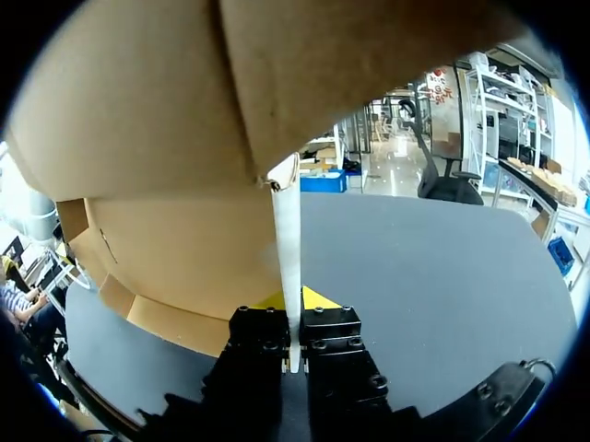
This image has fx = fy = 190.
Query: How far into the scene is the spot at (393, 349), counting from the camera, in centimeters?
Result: 14.0 centimeters
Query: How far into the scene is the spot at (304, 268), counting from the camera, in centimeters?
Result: 27.1 centimeters
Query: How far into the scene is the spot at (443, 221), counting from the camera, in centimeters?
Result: 30.2 centimeters
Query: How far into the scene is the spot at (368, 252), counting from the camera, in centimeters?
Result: 27.6 centimeters
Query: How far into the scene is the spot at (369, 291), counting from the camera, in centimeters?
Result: 21.3 centimeters
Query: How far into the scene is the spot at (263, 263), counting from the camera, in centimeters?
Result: 10.6 centimeters
